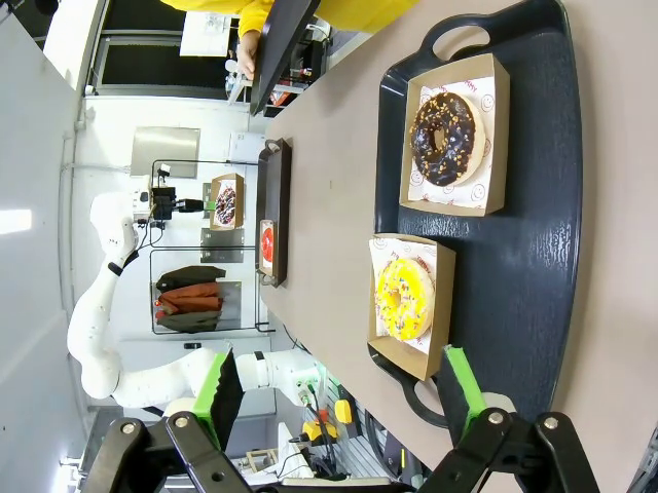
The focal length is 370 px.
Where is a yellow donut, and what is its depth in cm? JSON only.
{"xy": [405, 290], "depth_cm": 39.8}
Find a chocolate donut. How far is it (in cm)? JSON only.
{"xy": [448, 163], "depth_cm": 33.2}
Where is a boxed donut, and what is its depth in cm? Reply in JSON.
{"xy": [458, 102], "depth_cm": 31.4}
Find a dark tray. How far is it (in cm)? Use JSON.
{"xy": [517, 252], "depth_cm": 29.6}
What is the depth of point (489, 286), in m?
0.33
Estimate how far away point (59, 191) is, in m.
3.23
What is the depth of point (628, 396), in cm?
19.2
